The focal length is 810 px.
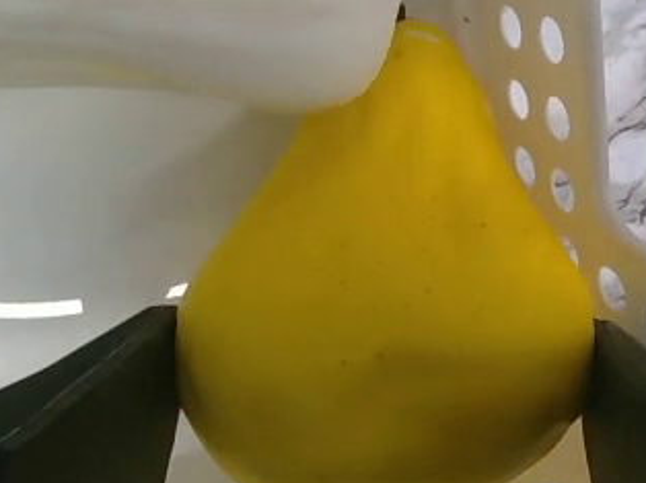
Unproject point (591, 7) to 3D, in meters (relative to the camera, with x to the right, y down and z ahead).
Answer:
(0.044, -0.038, 0.127)

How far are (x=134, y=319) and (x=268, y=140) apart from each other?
0.05 meters

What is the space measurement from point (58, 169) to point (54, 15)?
0.06 m

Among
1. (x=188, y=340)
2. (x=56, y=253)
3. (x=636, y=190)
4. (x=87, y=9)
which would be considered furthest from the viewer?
(x=636, y=190)

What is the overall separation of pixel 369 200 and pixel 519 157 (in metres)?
0.05

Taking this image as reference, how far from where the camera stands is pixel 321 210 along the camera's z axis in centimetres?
13.1

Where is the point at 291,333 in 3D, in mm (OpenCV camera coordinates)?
(-5, 14, 126)

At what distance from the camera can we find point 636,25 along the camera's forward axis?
0.18 metres

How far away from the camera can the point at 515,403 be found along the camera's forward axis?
0.403 ft

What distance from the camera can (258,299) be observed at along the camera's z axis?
0.421 ft

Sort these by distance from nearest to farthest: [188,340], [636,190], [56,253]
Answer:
[188,340], [56,253], [636,190]

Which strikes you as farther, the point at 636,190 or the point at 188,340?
the point at 636,190

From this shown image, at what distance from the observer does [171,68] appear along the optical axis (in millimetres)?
120

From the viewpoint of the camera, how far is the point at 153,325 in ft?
0.45

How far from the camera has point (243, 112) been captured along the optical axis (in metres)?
0.17

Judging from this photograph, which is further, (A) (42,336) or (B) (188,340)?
(A) (42,336)

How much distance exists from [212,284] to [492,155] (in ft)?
0.17

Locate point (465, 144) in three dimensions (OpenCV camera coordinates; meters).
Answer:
(0.024, -0.016, 0.134)

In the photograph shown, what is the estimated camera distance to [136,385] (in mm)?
124

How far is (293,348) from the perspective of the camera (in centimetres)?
12.5

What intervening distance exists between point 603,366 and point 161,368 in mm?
70

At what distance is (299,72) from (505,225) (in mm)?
40
